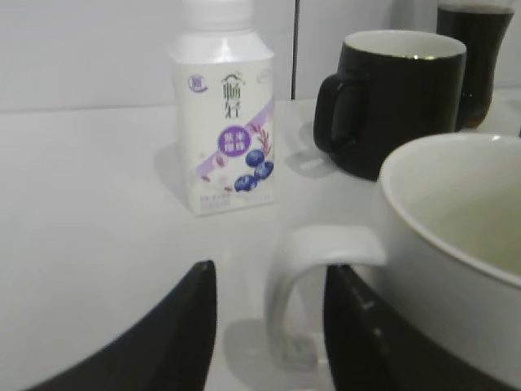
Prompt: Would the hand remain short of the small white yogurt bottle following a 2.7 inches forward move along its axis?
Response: Yes.

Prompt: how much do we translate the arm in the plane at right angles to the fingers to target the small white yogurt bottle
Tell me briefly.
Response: Slide 0.9 inches left and 1.1 inches up.

